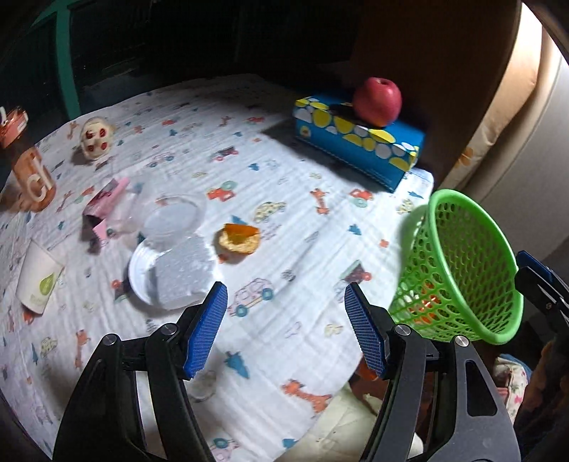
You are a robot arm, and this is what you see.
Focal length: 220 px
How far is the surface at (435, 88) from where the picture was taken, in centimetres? 28cm.
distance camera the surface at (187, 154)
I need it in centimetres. 33cm.
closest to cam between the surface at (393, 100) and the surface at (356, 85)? The surface at (393, 100).
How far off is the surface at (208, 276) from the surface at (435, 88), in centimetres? 48cm.
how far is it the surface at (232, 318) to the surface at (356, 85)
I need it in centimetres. 49cm.
